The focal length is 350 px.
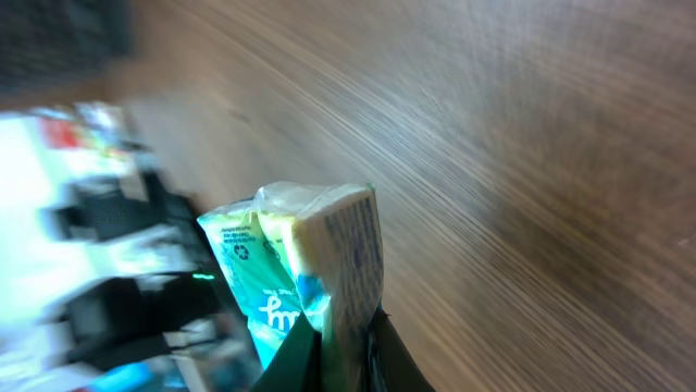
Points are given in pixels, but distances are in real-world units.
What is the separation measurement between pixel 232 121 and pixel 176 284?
0.682 ft

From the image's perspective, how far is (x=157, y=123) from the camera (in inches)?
21.94

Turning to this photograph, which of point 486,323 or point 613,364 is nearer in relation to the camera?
point 613,364

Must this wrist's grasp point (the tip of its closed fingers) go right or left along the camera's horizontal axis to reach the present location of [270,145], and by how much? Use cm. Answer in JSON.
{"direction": "left", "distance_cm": 5.3}

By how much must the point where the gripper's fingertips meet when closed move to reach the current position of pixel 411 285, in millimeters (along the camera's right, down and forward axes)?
(34, 11, 83)

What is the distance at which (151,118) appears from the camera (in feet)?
1.884

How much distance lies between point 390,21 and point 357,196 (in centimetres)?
8.4

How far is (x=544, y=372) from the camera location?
13.1cm

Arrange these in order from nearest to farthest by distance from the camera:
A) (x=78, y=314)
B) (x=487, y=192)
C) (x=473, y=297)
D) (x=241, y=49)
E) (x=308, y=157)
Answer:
(x=487, y=192), (x=473, y=297), (x=308, y=157), (x=241, y=49), (x=78, y=314)

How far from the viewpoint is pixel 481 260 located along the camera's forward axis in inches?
5.44

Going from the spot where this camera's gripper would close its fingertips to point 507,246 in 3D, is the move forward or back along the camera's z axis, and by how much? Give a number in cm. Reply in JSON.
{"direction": "forward", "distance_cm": 3.2}

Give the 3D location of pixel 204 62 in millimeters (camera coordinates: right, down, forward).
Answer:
(-122, -116, 306)

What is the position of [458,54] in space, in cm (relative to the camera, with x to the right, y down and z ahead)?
(3.8, -4.7, 11.8)

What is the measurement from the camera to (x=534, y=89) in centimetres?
10.3

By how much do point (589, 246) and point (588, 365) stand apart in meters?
0.044

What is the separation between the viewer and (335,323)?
7.6cm

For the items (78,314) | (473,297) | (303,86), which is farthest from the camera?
(78,314)

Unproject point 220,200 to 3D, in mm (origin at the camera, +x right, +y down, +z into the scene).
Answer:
(-144, 6, 408)

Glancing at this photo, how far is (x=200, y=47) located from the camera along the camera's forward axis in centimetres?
30.1

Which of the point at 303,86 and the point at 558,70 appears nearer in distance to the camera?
the point at 558,70

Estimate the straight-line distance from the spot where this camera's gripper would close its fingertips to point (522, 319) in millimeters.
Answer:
77

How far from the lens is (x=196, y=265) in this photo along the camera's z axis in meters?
0.460

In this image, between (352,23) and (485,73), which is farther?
(352,23)

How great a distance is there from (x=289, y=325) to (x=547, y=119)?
0.094m

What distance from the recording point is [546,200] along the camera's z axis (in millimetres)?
111

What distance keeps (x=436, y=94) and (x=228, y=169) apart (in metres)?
0.261

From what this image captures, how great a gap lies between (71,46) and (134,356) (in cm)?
35.8
